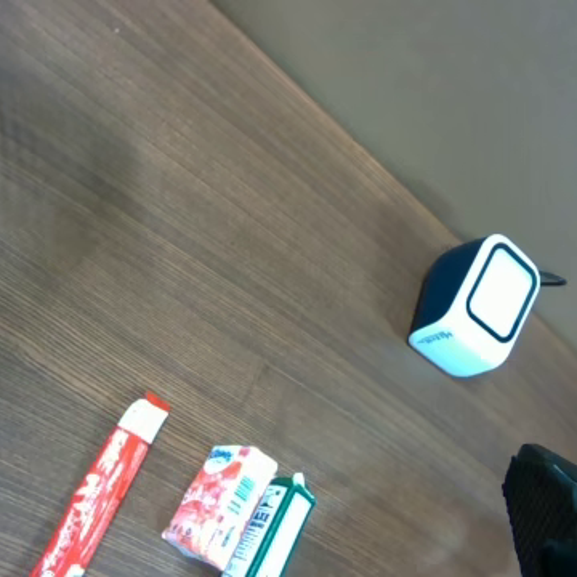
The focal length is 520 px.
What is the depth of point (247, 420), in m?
0.407
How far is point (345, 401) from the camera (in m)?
0.463
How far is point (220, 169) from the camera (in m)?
0.458
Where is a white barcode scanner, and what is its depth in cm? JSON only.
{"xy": [480, 290], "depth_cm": 49.1}
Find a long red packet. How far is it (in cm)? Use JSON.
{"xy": [106, 483], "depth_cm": 33.2}
